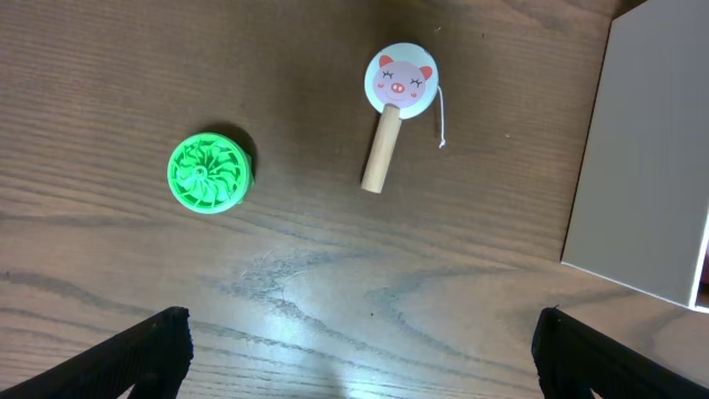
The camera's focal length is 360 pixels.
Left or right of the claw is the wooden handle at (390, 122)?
right
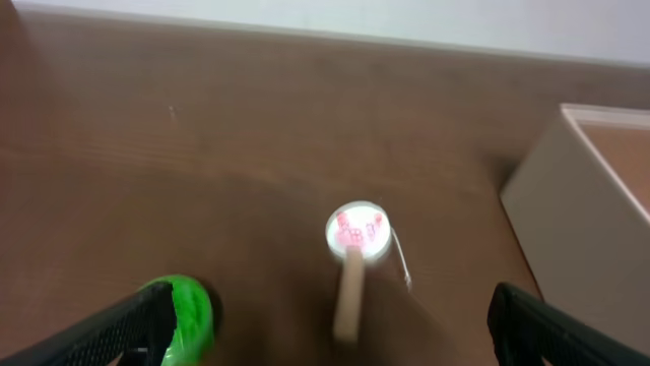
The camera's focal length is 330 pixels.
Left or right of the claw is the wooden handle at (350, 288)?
right
